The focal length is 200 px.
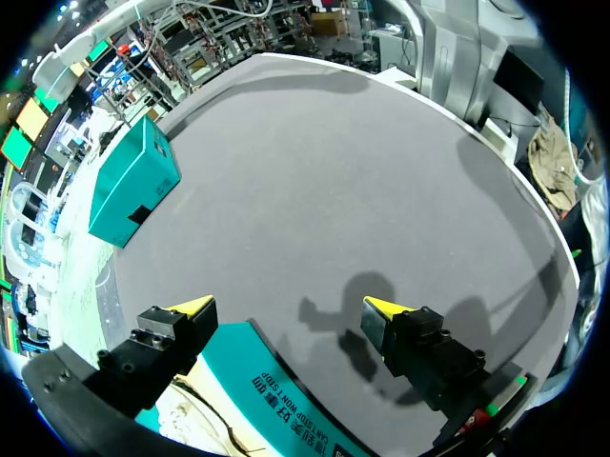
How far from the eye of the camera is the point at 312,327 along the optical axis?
0.863 ft

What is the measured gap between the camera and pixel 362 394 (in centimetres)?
20.4

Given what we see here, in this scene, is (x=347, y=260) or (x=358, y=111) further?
(x=358, y=111)

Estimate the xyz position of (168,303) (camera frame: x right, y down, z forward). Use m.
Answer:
(-0.269, 0.156, 0.333)

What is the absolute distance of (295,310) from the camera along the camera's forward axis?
0.278 metres

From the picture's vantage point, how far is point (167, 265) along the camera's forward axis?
1.207ft

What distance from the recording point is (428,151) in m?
0.320

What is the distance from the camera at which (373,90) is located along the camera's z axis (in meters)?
0.426

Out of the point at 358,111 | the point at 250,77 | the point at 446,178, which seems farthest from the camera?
the point at 250,77

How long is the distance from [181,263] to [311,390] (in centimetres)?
33.5

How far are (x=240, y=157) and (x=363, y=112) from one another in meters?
0.303

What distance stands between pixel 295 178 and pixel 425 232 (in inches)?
9.62

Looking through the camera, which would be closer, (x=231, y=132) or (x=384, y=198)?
(x=384, y=198)

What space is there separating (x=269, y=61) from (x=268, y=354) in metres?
1.027

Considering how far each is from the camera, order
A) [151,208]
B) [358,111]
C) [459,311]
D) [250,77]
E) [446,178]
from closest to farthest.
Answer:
[459,311]
[446,178]
[358,111]
[151,208]
[250,77]

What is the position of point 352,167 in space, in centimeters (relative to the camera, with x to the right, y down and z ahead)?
(9.7, -11.1, 34.6)

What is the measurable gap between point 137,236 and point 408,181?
2.173 ft

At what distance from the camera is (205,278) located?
33.3 centimetres

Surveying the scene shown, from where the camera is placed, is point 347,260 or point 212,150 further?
point 212,150

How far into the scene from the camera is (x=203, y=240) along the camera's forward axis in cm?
36.5

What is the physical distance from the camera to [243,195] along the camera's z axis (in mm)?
380

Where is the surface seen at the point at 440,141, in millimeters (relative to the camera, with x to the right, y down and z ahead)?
(303, -185, 322)

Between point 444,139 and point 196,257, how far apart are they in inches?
22.56
